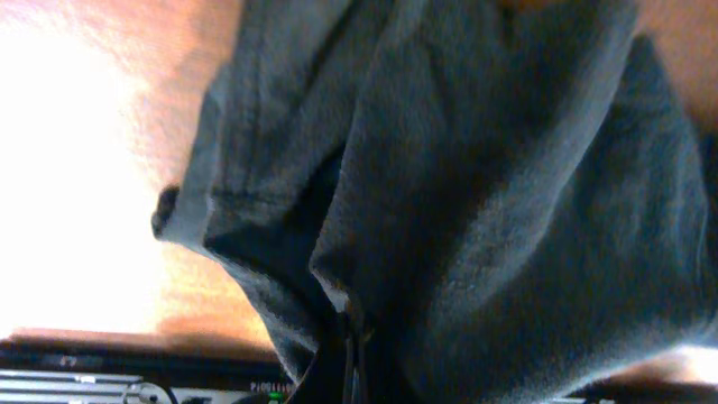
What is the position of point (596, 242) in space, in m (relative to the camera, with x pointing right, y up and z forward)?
(0.137, -0.023, 0.209)

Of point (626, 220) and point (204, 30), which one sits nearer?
point (204, 30)

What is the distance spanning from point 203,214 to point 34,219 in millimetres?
99

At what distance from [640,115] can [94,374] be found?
401 mm

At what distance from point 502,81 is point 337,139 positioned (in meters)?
0.083

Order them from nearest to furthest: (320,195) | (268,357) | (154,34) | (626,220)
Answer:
1. (154,34)
2. (320,195)
3. (626,220)
4. (268,357)

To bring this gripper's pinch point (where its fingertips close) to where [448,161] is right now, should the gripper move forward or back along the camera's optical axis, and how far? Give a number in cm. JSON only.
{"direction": "forward", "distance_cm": 8.2}

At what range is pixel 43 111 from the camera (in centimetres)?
16.6

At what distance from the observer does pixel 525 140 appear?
0.568 feet

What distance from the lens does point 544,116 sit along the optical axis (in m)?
0.171

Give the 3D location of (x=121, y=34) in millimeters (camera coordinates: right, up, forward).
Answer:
(-99, 70, 150)

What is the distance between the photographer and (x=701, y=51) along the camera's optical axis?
181 millimetres

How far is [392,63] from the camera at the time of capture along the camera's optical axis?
0.163 m

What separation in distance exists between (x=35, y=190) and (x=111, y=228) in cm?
4.0

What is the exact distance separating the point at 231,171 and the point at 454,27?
12.4cm

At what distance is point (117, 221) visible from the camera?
20.8cm

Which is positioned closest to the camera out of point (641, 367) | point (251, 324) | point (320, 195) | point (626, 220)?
point (320, 195)

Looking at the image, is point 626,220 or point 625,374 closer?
point 626,220

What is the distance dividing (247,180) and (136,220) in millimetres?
80

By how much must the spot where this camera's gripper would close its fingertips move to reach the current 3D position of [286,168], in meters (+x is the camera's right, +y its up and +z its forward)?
(-0.036, 0.050, 0.086)

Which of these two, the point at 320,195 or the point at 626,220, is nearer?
the point at 320,195

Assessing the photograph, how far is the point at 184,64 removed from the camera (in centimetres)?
16.0

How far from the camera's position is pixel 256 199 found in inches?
7.30

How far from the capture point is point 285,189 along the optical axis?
0.608 ft

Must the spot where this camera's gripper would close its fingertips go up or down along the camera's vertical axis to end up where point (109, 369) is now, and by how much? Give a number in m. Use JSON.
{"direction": "down", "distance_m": 0.094}

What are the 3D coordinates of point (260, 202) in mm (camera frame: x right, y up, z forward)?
(-51, 0, 186)

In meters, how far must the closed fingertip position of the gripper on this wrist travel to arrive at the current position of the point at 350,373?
0.030
